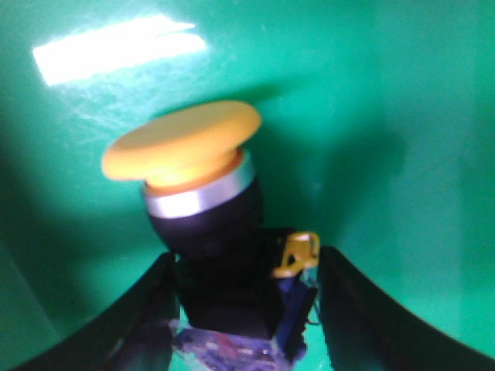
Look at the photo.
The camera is 11 cm above the table.
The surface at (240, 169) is 2 cm above the table.
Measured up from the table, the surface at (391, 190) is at 0 cm.
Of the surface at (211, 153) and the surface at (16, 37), the surface at (211, 153) is higher.
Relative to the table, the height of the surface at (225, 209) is 3 cm.
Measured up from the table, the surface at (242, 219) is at 3 cm.
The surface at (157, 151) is 3 cm above the table.
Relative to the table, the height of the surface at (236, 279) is 3 cm.
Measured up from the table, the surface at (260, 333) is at 4 cm.
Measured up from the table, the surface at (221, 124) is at 2 cm.
